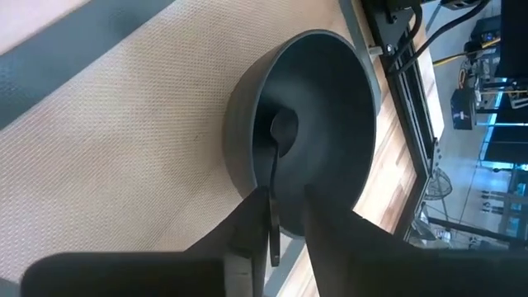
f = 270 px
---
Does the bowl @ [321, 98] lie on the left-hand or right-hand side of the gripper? The bowl @ [321, 98]? right.
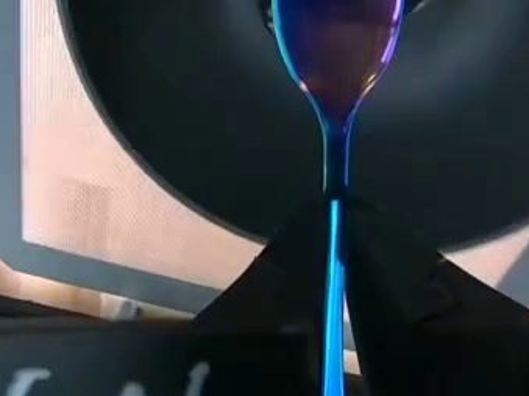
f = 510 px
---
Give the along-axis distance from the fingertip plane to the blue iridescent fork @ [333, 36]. 0.006 m.
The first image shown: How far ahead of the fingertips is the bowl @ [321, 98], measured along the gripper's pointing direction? Roughly 0.156 m ahead of the tips.
